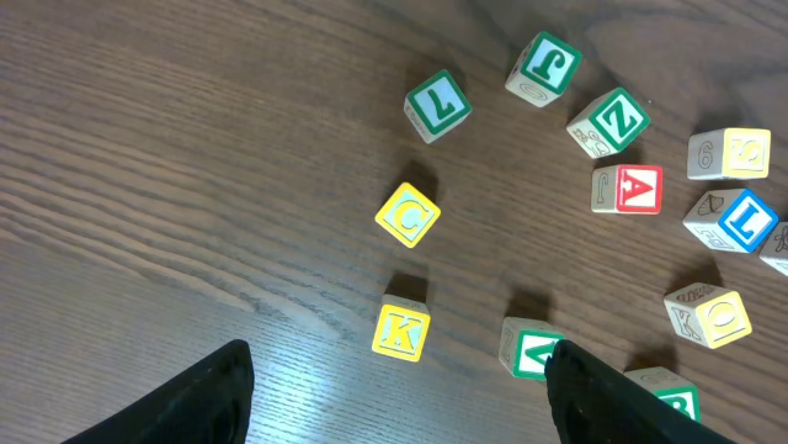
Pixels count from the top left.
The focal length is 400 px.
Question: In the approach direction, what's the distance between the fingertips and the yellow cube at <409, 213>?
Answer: The yellow cube at <409, 213>: 14.8 centimetres.

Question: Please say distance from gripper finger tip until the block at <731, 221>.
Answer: Looks like 26.4 centimetres.

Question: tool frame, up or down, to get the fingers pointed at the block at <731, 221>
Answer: Shift down.

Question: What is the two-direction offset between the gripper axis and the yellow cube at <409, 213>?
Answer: It's 0.8 centimetres right and 3.0 centimetres down.

